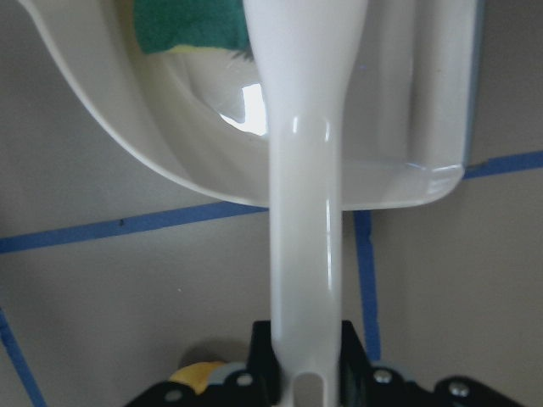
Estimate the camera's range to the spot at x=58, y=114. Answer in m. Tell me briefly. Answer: Somewhere near 0.213m.
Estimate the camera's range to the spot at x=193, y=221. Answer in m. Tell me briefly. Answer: Somewhere near 0.232m.
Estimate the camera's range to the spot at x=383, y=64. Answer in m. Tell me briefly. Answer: Somewhere near 0.199m.
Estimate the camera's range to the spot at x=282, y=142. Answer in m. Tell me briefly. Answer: Somewhere near 0.119m.
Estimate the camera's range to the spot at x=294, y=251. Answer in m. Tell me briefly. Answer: Somewhere near 0.122m.
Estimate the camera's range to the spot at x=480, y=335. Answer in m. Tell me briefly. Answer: Somewhere near 0.258m.
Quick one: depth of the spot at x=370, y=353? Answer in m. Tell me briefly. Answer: 0.263m from the camera.
